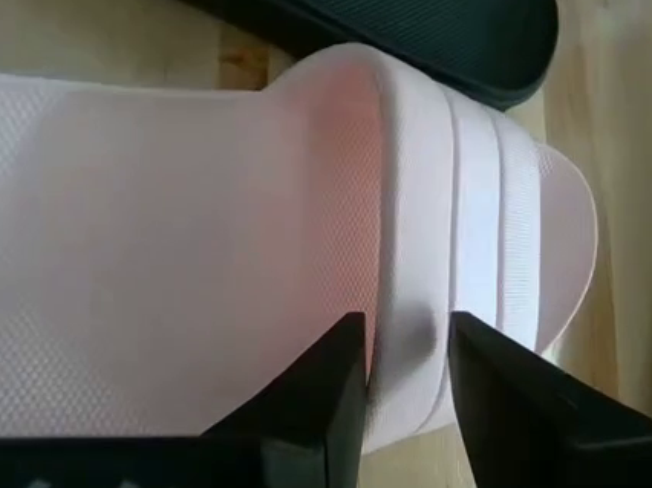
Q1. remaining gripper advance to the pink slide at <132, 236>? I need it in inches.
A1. About 0.8 inches.

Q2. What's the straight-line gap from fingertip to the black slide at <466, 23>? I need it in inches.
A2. Distance is 4.3 inches.

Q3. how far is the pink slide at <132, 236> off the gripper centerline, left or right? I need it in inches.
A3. Maybe 2.7 inches to the left.

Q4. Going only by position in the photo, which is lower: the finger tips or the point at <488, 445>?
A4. The point at <488, 445> is lower in the photo.

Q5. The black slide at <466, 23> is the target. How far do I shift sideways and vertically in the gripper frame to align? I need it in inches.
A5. You'd move 0.9 inches to the right and 2.7 inches up.

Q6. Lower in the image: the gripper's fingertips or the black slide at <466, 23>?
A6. The gripper's fingertips are lower in the image.

